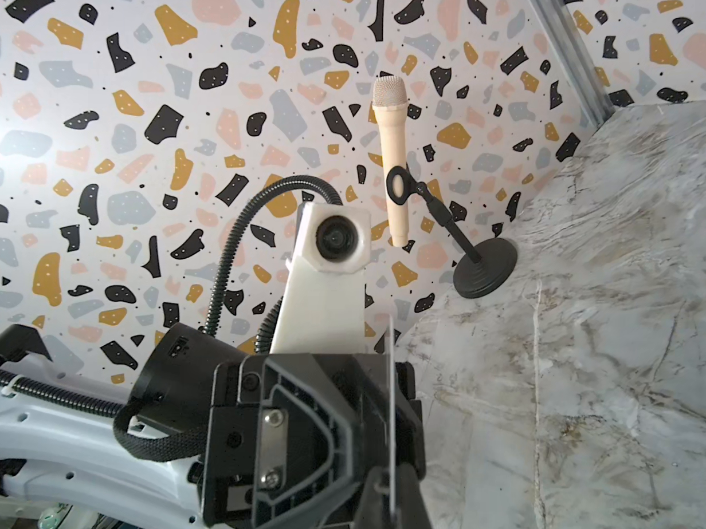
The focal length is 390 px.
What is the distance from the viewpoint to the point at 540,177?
28.41 inches

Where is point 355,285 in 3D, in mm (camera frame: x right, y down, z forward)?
(2, 10, 204)

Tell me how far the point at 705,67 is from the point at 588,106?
200 mm

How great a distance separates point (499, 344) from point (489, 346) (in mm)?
15

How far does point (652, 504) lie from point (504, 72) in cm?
62.3

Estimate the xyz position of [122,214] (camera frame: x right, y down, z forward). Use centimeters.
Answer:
(-33.8, -6.9, 61.4)

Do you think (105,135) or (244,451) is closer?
(244,451)

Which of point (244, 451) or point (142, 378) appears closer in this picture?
point (244, 451)

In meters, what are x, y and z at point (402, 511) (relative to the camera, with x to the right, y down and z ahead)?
(0.010, 0.046, 0.076)

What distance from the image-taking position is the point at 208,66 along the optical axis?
589 mm

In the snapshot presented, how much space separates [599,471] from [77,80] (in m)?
0.751

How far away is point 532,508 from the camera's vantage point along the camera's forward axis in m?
0.340

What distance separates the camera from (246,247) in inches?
25.97

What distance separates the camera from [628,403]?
334 mm

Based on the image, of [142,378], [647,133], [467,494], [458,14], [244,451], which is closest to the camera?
[244,451]

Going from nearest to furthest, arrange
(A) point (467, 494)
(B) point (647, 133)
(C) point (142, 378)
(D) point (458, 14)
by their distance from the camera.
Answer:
(C) point (142, 378) < (A) point (467, 494) < (B) point (647, 133) < (D) point (458, 14)

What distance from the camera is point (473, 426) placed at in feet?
1.455

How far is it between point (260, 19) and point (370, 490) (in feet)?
2.112

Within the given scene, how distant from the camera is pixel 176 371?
0.245 meters

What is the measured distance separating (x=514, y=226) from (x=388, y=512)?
63.6 centimetres

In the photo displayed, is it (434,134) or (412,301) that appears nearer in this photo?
(434,134)

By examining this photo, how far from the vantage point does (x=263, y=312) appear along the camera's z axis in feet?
2.265

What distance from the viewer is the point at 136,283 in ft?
2.107
